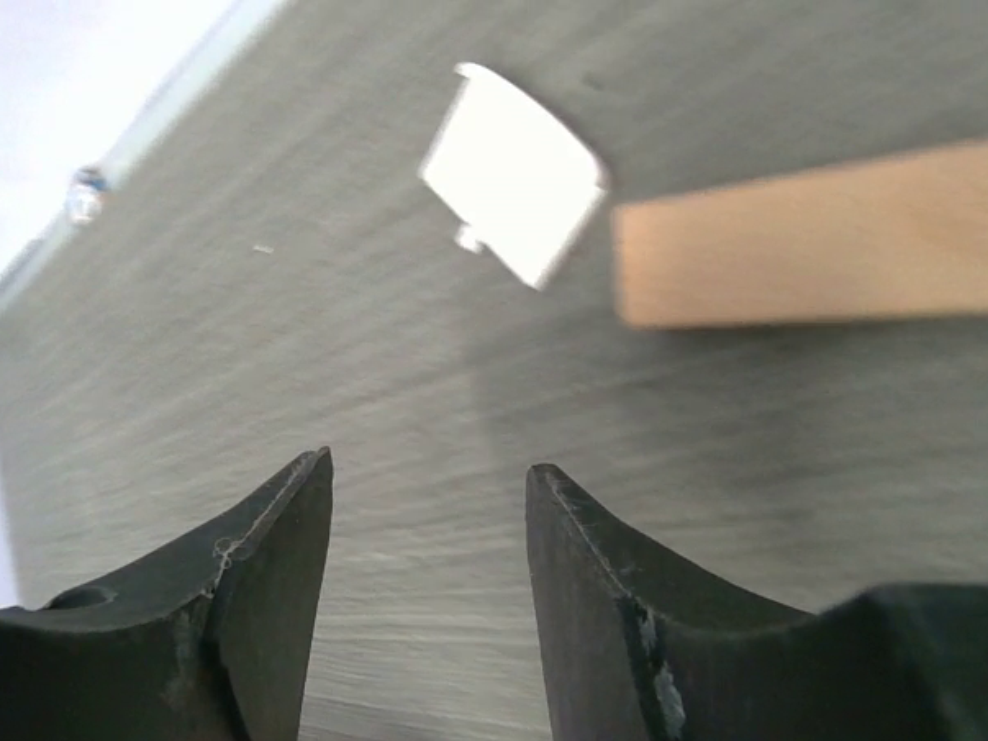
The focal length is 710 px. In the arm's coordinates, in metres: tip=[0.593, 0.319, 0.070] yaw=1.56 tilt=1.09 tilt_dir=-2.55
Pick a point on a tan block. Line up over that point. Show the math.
Tan block: pixel (974, 228)
Going straight down, the gripper lands at: (548, 457)
Offset right in the image ~ 0.088 m
Offset up in the image ~ 0.045 m
Image right, in the arm's axes = (cos(yaw), sin(yaw)) = (cos(1.56), sin(1.56)) = (0.011, 1.000)
Image up, in the arm's axes = (-sin(yaw), cos(yaw)) = (-1.000, 0.011)
Move = offset right * image right + offset up * image up = 0.088 * (0.011, 1.000) + 0.045 * (-1.000, 0.011) = (-0.044, 0.088) m
New position = tip + move = (0.593, 0.319) + (-0.044, 0.088) = (0.549, 0.407) m
Distance to move = sqrt((-0.044)**2 + 0.088**2) = 0.098 m
Lined up already (within 0.02 m)? 0.098 >= 0.02, so no
